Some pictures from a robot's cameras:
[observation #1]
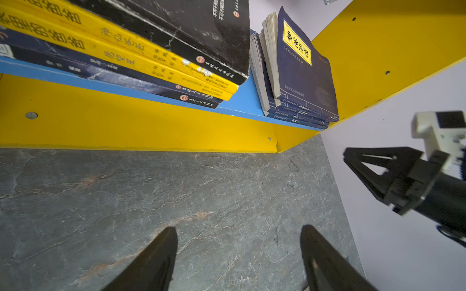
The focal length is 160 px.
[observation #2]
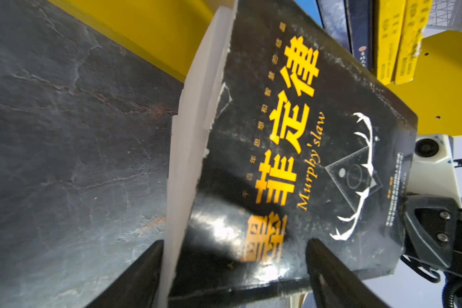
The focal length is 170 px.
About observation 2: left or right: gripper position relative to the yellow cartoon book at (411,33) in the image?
left

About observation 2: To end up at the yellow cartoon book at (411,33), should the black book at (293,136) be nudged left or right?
right

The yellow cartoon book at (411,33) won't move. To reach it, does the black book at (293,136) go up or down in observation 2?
up

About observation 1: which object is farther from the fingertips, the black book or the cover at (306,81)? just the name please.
cover

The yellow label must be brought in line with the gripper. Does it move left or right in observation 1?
left

